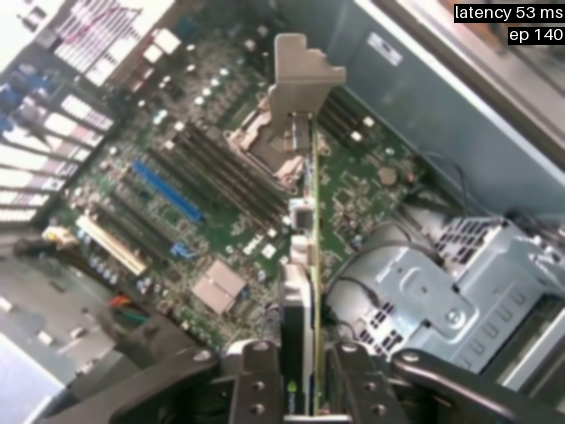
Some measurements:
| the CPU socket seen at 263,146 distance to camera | 374mm |
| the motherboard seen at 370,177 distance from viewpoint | 380mm |
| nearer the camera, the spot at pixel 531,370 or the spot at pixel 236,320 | The spot at pixel 531,370 |
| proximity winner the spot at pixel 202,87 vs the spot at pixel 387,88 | The spot at pixel 387,88 |
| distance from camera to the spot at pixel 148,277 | 372mm |
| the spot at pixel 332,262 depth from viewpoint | 378mm |
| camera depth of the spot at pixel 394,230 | 390mm |
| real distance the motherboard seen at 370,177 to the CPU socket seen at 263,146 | 122mm |
